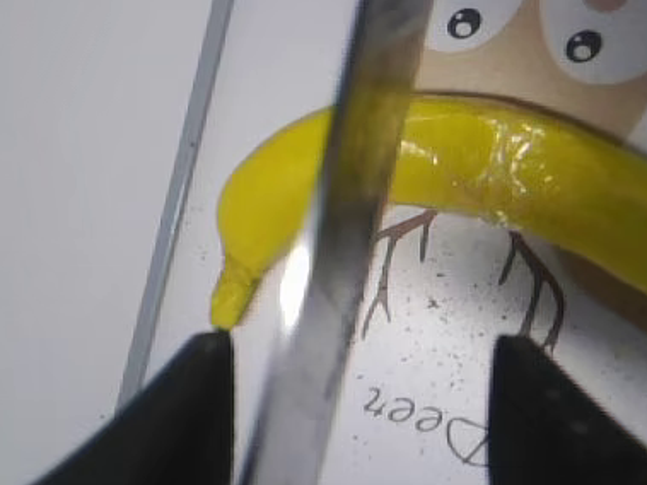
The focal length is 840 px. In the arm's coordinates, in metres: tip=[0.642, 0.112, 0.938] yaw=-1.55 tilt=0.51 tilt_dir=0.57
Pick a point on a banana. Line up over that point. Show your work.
Banana: at (521, 168)
Spot straight below the gripper: (490, 309)
Gap right in the image ≈ 0.013 m
Gap up in the image ≈ 0.044 m
Image right, in the arm's axes = (cos(yaw), sin(yaw)) = (cos(-1.55), sin(-1.55)) = (0.021, -1.000)
Image up, in the arm's axes = (-sin(yaw), cos(yaw)) = (1.000, 0.021)
Move = gap right × image right + gap up × image up = 0.013 × (0.021, -1.000) + 0.044 × (1.000, 0.021) = (0.044, -0.012) m
Goal = tip + move = (0.642, 0.112) + (0.044, -0.012) = (0.686, 0.100) m
Length of the move = √(0.044² + (-0.012)²) = 0.046 m
Lined up before moving (within 0.02 m)? 0.046 ≥ 0.02, so no
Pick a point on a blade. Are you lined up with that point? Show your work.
Blade: at (325, 277)
Spot straight below the gripper: (490, 309)
Gap right in the image ≈ -0.056 m
Gap up in the image ≈ 0.009 m
Image right, in the arm's axes = (cos(yaw), sin(yaw)) = (cos(-1.55), sin(-1.55)) = (0.021, -1.000)
Image up, in the arm's axes = (-sin(yaw), cos(yaw)) = (1.000, 0.021)
Move = gap right × image right + gap up × image up = -0.056 × (0.021, -1.000) + 0.009 × (1.000, 0.021) = (0.008, 0.056) m
Goal = tip + move = (0.642, 0.112) + (0.008, 0.056) = (0.650, 0.168) m
Length of the move = √(0.008² + 0.056²) = 0.057 m
Lined up (within 0.02 m)? 0.057 ≥ 0.02, so no
